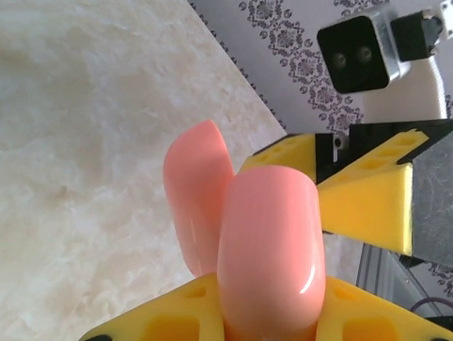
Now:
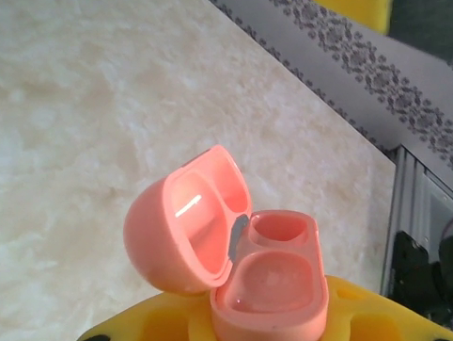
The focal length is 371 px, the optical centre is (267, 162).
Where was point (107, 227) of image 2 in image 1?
[45, 232]
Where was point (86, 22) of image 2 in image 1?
[81, 9]
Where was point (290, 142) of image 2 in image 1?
hidden
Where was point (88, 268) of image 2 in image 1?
[5, 279]
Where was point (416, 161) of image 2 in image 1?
hidden
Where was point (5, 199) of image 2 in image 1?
out of view
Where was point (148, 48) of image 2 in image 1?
[140, 54]
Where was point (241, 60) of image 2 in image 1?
[231, 95]
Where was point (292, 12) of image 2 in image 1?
[289, 64]
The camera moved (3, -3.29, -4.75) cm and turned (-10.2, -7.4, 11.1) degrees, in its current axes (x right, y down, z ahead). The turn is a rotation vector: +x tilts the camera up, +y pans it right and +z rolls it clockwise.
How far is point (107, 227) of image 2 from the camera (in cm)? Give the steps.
Same point in image 1: (45, 232)
Lens distortion: small
Without the rotation = (45, 232) rotated by (10.2, 7.4, -11.1) degrees = (120, 197)
Parallax in y = 197 - 227 = -30 px
Pixels from centre = 197 - 162 = 35 px
Depth = (focal length × move down - pixels from centre × move ahead) / parallax = (371 × (-3.29) - 35 × (-4.75)) / (-30) = (-1220.59 - (-166.25)) / (-30) = -1054.34 / (-30) = 35.1 cm
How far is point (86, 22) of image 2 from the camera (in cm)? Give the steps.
Same point in image 1: (81, 9)
Lens distortion: small
Without the rotation = (81, 9) rotated by (10.2, 7.4, -11.1) degrees = (93, -26)
Parallax in y = -26 - 22 = -48 px
Pixels from centre = -26 - 162 = -188 px
Depth = (focal length × move down - pixels from centre × move ahead) / parallax = (371 × (-3.29) - (-188) × (-4.75)) / (-48) = (-1220.59 - 893) / (-48) = -2113.59 / (-48) = 44.0 cm
